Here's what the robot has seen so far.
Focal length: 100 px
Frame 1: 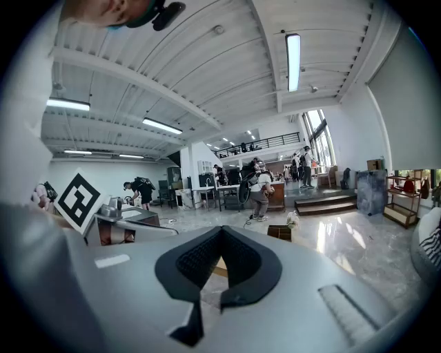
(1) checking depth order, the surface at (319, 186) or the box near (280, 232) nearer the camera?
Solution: The box near (280, 232)
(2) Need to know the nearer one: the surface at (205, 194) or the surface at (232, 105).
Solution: The surface at (232, 105)
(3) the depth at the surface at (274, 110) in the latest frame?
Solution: Approx. 2.38 m
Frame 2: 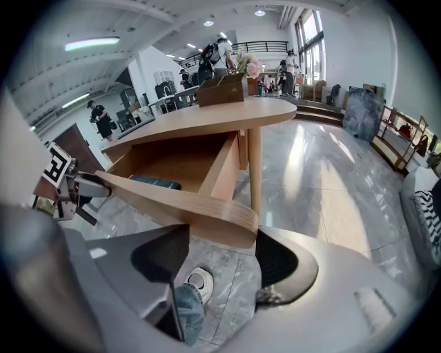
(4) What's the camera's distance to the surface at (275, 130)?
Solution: Approx. 1.15 m
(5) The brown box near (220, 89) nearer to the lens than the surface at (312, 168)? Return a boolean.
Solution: True
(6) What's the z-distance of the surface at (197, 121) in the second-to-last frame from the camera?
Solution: Approx. 2.90 m
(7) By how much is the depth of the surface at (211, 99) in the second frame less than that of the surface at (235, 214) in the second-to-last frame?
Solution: 2.39 m
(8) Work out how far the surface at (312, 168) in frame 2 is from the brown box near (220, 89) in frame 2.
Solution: Approx. 0.77 m
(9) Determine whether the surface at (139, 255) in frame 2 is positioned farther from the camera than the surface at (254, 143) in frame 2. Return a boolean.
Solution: False
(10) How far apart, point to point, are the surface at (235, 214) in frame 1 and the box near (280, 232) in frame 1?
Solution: Approx. 2.12 m
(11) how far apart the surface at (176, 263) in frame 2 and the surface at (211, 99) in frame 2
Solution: Approx. 0.47 m
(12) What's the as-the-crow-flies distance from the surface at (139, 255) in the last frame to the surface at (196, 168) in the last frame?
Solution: Approx. 0.15 m
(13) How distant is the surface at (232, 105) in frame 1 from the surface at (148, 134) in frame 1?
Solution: Approx. 2.67 m
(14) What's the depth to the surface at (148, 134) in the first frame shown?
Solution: Approx. 2.79 m
